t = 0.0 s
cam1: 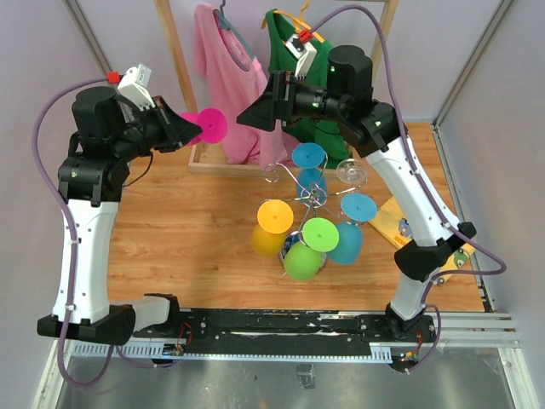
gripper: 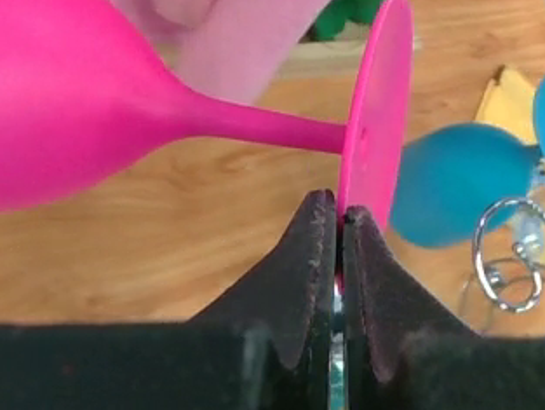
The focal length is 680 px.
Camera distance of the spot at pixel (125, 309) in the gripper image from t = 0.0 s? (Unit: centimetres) 56 cm or so.
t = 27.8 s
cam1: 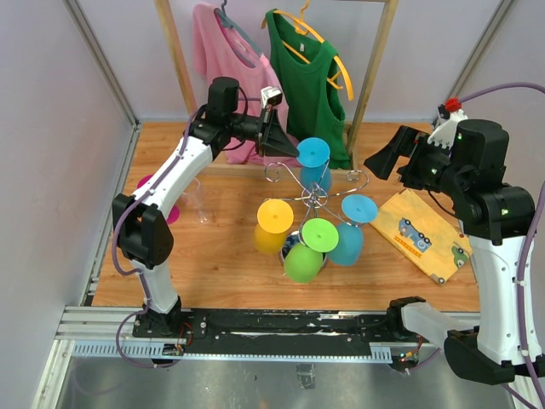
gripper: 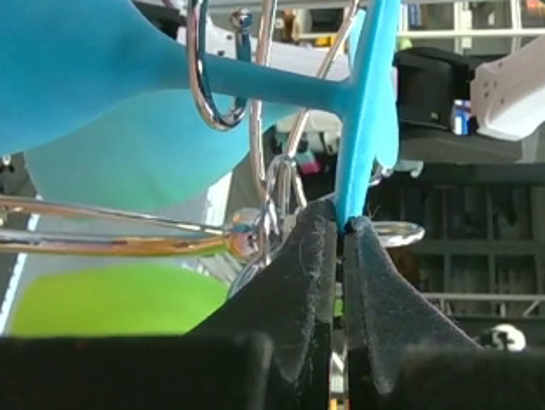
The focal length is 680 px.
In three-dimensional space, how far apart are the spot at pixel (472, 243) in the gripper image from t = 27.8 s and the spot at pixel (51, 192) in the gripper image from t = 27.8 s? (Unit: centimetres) It's about 465 cm.
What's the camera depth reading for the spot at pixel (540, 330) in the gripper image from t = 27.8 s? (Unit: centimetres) Approximately 399 cm.
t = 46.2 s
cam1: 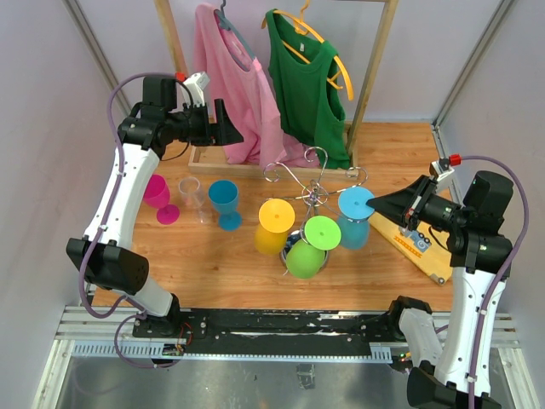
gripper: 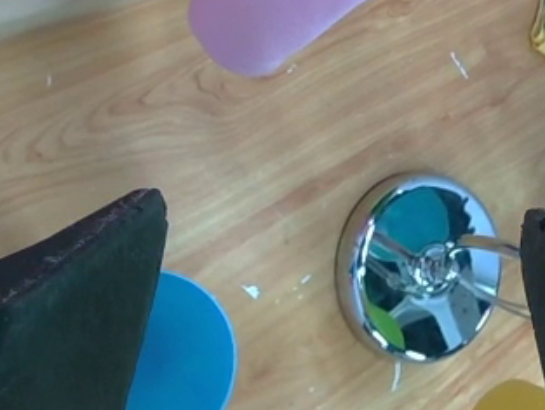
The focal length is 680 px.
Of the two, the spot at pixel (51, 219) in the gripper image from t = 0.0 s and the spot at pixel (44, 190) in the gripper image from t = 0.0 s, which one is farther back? The spot at pixel (51, 219) in the gripper image from t = 0.0 s.
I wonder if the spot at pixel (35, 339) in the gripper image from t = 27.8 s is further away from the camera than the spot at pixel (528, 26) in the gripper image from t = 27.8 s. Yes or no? no
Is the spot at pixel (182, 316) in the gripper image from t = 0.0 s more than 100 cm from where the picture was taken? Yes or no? no
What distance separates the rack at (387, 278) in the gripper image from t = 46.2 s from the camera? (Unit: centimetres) About 51 cm from the camera.
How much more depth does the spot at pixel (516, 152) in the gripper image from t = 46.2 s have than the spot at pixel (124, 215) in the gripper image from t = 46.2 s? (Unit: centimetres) By about 45 cm.
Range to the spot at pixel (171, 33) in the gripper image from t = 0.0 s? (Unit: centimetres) Roughly 61 cm.
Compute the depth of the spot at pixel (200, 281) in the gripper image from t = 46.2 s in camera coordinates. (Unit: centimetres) The camera is 47 cm from the spot at pixel (200, 281) in the gripper image from t = 46.2 s.
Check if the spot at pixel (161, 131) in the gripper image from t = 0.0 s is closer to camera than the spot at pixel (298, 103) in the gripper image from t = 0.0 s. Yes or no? yes
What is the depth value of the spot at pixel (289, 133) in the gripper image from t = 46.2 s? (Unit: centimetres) 49 cm.
